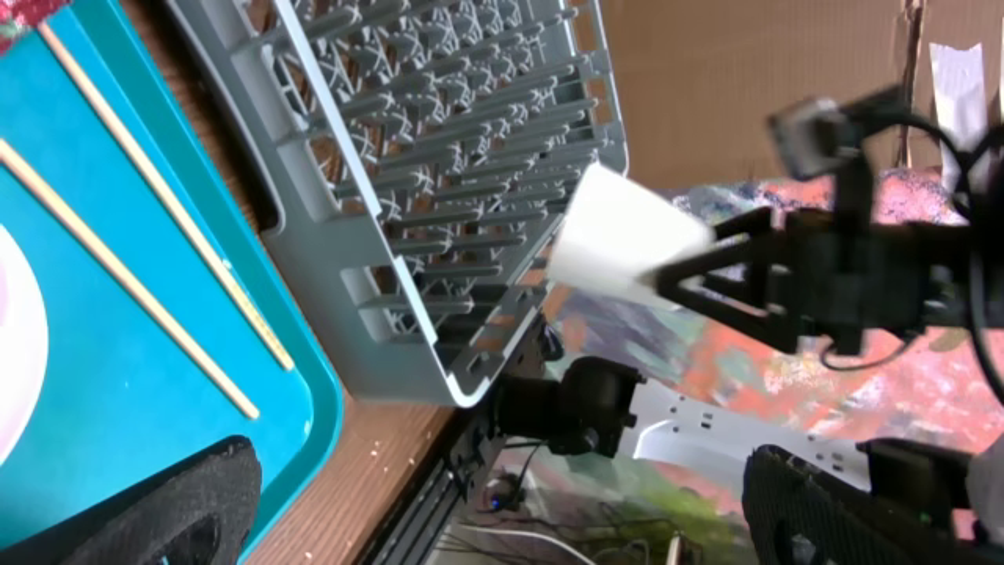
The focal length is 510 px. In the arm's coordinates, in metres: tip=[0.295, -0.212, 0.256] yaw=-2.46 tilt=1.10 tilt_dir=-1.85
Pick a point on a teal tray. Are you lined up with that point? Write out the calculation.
Teal tray: at (134, 410)
Spot straight below the gripper: (37, 378)
Offset right in the picture ≈ 0.049 m
Offset up in the picture ≈ -0.023 m
Picture right, in the arm's axes = (cos(yaw), sin(yaw)) = (cos(-2.46), sin(-2.46)) = (-0.777, -0.630)
Picture up, in the arm's axes = (-sin(yaw), cos(yaw)) = (0.630, -0.777)
Move = offset right * picture right + offset up * picture up = 0.049 * (-0.777, -0.630) + (-0.023) * (0.630, -0.777) = (-0.053, -0.013) m
Target = tip + move = (0.295, -0.212) + (-0.053, -0.013) = (0.242, -0.225) m
Length of the move = sqrt((-0.053)^2 + (-0.013)^2) = 0.055 m
Lined up (within 0.02 m)? 0.055 >= 0.02, so no
